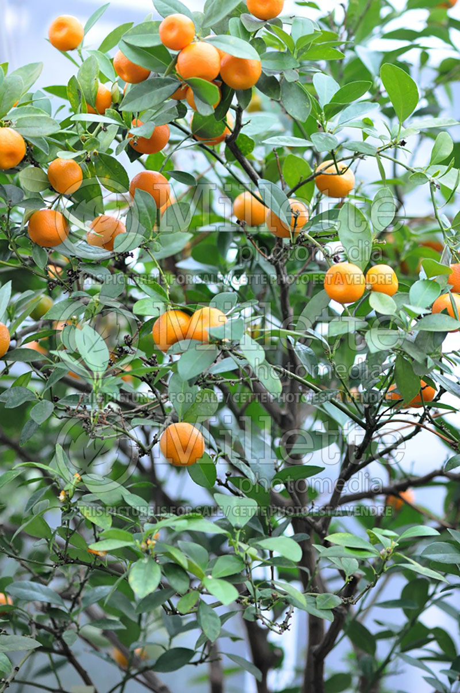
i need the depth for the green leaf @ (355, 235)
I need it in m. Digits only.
0.890
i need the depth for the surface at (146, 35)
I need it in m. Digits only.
0.877
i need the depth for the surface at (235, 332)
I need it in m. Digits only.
0.830
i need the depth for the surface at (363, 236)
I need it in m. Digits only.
0.894
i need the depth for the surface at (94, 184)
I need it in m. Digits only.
0.993
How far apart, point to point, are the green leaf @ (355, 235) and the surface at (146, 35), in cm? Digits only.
25.7
